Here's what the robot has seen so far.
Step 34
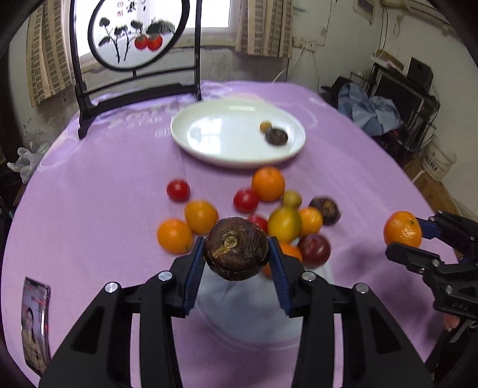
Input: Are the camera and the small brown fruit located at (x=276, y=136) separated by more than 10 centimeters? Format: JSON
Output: {"value": true}
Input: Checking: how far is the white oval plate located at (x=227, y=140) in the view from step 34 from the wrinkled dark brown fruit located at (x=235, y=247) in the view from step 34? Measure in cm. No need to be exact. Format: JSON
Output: {"value_cm": 26}
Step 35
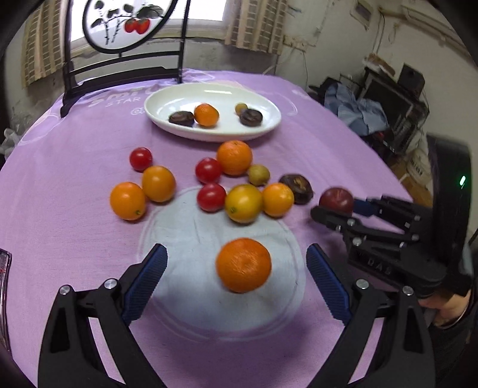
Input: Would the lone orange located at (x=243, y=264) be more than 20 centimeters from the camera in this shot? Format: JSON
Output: {"value": false}
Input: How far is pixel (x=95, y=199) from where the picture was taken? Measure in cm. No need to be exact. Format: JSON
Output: {"value_cm": 17}
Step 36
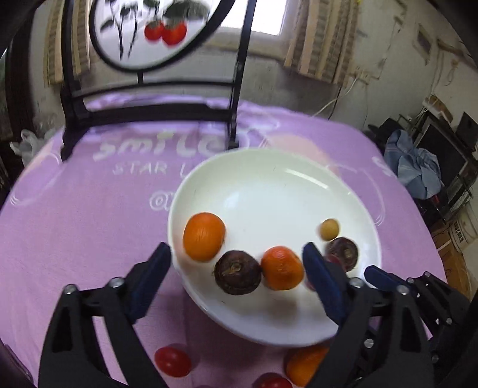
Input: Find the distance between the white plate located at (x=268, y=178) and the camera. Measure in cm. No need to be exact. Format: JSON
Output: {"value_cm": 26}
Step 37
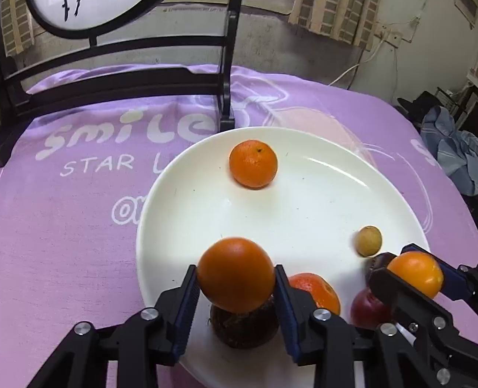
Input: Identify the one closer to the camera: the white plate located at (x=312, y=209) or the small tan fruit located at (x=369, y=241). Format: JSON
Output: {"value": "small tan fruit"}
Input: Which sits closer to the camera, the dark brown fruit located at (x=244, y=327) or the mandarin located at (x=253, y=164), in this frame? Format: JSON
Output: {"value": "dark brown fruit"}
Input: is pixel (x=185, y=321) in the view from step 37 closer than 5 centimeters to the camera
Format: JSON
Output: {"value": false}
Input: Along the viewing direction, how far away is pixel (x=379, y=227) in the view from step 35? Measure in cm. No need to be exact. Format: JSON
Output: {"value_cm": 22}
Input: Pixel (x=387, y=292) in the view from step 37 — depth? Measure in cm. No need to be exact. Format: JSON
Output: {"value_cm": 9}
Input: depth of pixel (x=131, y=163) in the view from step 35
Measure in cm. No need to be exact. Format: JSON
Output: {"value_cm": 20}
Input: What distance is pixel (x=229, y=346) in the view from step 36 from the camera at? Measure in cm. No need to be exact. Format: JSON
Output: {"value_cm": 12}
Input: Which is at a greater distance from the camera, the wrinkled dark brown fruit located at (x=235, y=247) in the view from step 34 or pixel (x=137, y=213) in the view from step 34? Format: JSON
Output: {"value": "pixel (x=137, y=213) in the view from step 34"}
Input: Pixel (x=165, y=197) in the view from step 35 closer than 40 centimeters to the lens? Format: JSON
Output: {"value": true}
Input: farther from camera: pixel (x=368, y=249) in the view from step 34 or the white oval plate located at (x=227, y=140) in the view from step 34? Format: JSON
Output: {"value": "white oval plate located at (x=227, y=140) in the view from step 34"}
